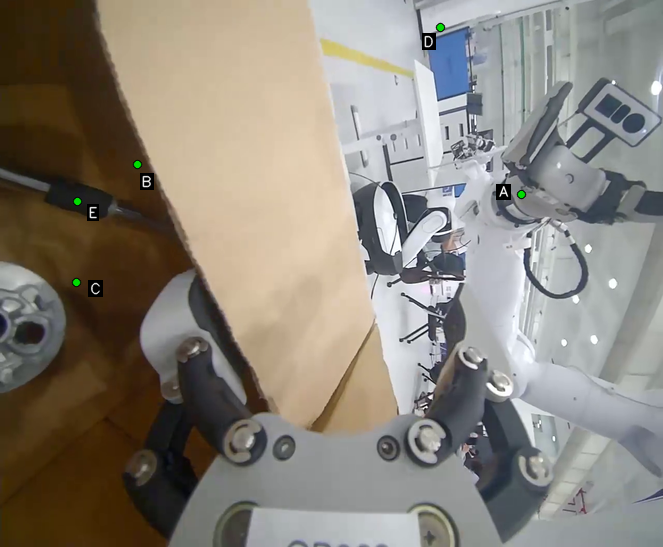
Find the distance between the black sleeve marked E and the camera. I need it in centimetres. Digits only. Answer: 14.6
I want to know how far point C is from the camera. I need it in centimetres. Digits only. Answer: 15.8
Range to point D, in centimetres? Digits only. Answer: 489.3
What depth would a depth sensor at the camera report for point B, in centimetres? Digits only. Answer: 17.4
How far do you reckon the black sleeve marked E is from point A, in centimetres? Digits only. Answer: 36.5
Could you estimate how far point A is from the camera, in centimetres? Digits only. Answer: 24.4
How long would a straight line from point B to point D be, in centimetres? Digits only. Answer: 735.1
